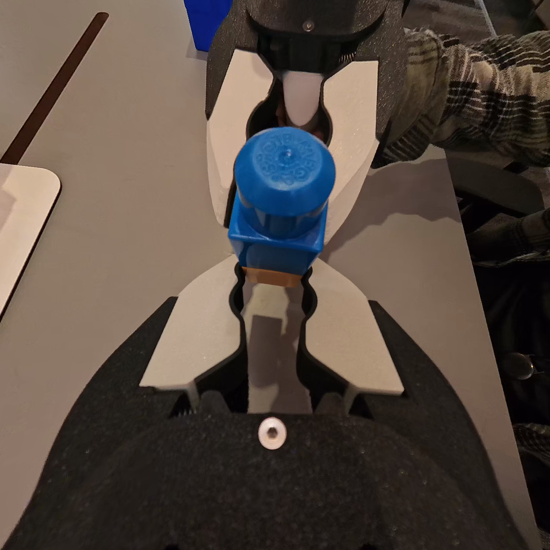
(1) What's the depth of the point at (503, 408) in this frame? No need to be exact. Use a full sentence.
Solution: The distance from the camera to the point at (503, 408) is 0.24 m.
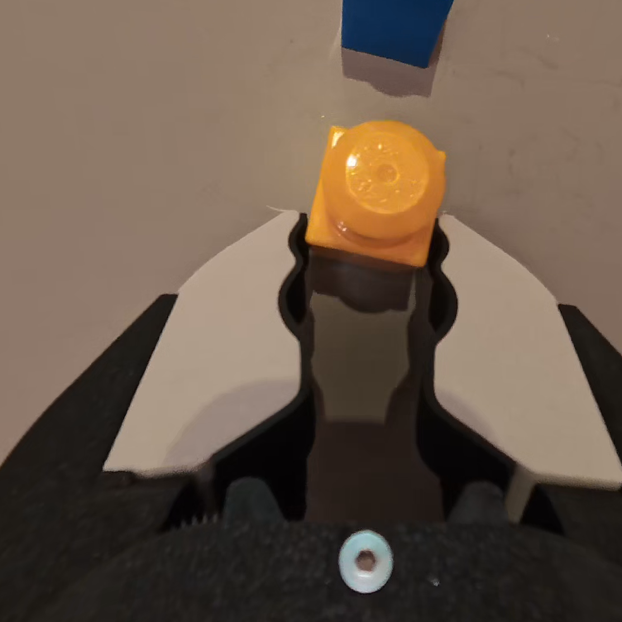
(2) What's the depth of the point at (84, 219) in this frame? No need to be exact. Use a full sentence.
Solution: The distance from the camera to the point at (84, 219) is 0.15 m.
